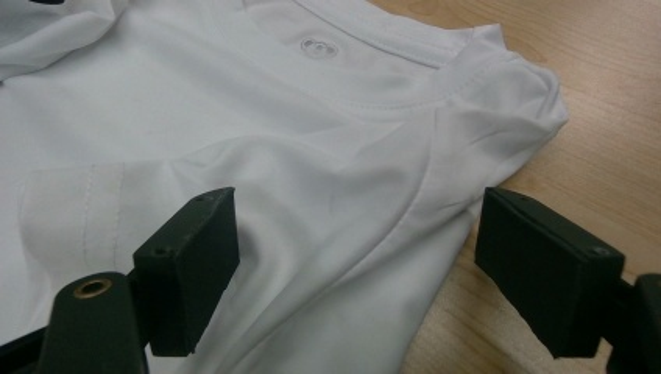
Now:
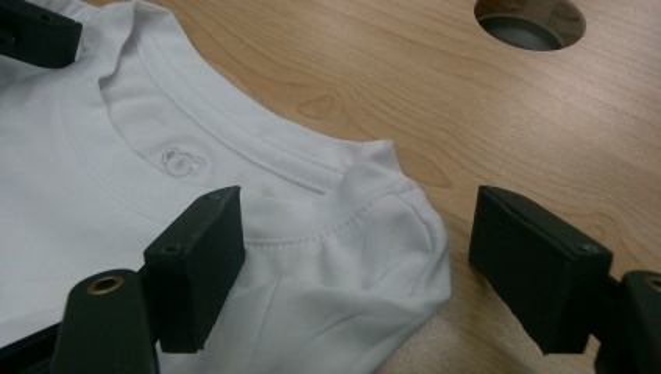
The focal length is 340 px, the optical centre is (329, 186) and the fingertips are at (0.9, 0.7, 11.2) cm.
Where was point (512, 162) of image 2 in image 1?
[597, 44]
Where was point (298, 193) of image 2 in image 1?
[419, 68]
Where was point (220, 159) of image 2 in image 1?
[350, 46]
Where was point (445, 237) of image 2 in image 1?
[556, 81]
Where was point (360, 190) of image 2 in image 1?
[476, 60]
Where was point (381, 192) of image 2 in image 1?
[495, 59]
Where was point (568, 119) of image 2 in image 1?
[643, 12]
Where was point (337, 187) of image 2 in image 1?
[453, 62]
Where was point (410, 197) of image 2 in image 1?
[519, 62]
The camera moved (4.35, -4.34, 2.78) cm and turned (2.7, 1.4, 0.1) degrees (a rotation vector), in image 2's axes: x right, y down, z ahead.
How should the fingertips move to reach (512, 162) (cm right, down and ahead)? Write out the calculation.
In image 1: (597, 44)
Lens distortion: small
Without the rotation = (597, 44) rotated by (-2.7, -1.4, -0.1) degrees = (579, 64)
Disparity in y = 64 − 162 = -98 px
Pixels from centre = 64 − 186 = -122 px
Depth = (focal length × move down − pixels from centre × move ahead) / disparity = (340 × (-4.34) − (-122) × 2.78) / (-98) = (-1475.6 − (-339.16)) / (-98) = -1136.44 / (-98) = 11.6 cm
Right of the camera = (x − centre x) × depth / focal length = (512 − 329) × 11.6 / 340 = 6.2 cm
Down from the camera = (y − centre y) × depth / focal length = (162 − 186) × 11.6 / 340 = -0.8 cm
From the fingertips = (right, down, depth) − fingertips = (6.2, -0.8, 11.6) − (0.9, 0.7, 11.2) = (5.3, -1.5, 0.4) cm
Between the fingers? no
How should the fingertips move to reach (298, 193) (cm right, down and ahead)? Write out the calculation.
In image 1: (419, 68)
Lens distortion: small
Without the rotation = (419, 68) rotated by (-2.7, -1.4, -0.1) degrees = (409, 86)
Disparity in x = 409 − 298 = 111 px
Pixels from centre = 409 − 329 = 80 px
Depth = (focal length × move right − pixels from centre × move ahead) / disparity = (340 × 4.35 − 80 × 2.78) / 111 = (1479 − 222.4) / 111 = 1256.6 / 111 = 11.3 cm
Right of the camera = (x − centre x) × depth / focal length = (298 − 329) × 11.3 / 340 = -1.0 cm
Down from the camera = (y − centre y) × depth / focal length = (193 − 186) × 11.3 / 340 = 0.2 cm
From the fingertips = (right, down, depth) − fingertips = (-1.0, 0.2, 11.3) − (0.9, 0.7, 11.2) = (-1.9, -0.5, 0.1) cm
Between the fingers? yes
